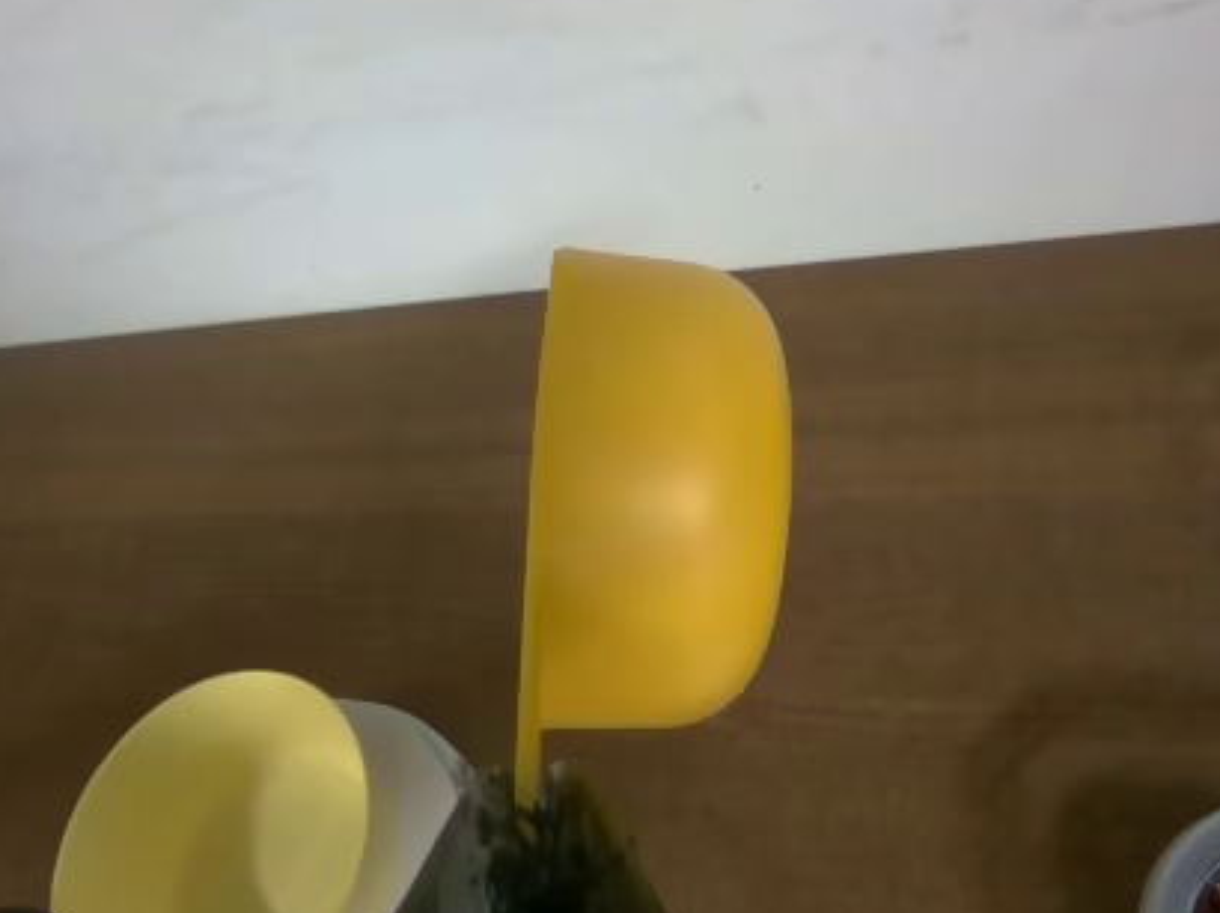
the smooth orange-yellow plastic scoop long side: 2.1 inches
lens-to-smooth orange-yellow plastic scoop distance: 3.9 inches
